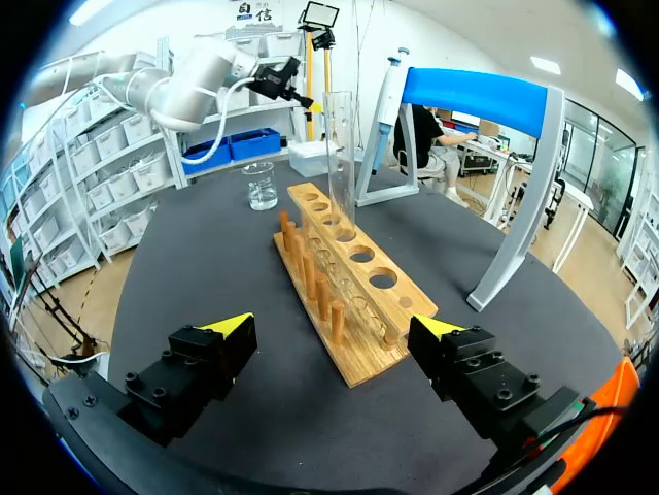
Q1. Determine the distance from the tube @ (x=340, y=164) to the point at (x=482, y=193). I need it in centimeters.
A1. 298.3 centimeters.

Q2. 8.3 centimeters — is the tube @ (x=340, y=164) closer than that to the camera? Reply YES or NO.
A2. NO.

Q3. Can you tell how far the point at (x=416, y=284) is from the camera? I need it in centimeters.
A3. 25.8 centimeters.

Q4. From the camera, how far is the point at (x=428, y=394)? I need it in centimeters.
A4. 14.7 centimeters.

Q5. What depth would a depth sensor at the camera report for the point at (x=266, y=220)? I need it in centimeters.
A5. 38.7 centimeters.

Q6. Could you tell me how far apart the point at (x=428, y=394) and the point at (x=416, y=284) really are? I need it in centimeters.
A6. 14.1 centimeters.

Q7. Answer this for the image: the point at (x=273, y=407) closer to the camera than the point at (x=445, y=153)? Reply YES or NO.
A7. YES.

